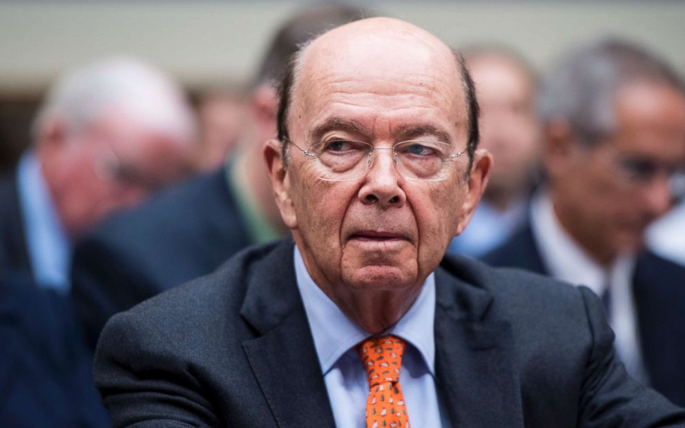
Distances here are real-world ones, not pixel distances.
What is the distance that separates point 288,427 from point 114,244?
175 centimetres

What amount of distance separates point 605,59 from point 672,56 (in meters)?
4.55

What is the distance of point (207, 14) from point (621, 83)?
4710mm

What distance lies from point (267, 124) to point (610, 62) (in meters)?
1.36

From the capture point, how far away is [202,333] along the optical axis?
2.01 metres

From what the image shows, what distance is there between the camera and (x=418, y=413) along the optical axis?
2070 mm

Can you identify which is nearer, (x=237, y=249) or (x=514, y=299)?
(x=514, y=299)

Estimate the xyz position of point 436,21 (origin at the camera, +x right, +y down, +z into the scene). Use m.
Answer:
(0.72, -1.48, 7.92)

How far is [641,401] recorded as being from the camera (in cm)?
214

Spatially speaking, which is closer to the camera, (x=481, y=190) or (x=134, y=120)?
(x=481, y=190)

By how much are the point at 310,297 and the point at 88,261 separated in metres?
1.69

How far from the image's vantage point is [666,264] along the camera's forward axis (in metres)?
3.79

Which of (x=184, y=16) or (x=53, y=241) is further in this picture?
(x=184, y=16)

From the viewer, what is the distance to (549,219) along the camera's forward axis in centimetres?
389

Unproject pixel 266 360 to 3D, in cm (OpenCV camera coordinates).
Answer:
(-15, 29, 204)

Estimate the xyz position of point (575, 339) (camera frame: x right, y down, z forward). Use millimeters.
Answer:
(500, 271, 2215)

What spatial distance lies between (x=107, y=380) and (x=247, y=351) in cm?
28

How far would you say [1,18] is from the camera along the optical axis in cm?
770

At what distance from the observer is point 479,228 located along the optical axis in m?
5.43

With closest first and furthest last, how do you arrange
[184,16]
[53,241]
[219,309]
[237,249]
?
[219,309] < [237,249] < [53,241] < [184,16]

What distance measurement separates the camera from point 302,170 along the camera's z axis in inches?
80.3

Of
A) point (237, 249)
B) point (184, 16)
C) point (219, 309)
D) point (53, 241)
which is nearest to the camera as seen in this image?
point (219, 309)

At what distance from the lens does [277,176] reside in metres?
2.19
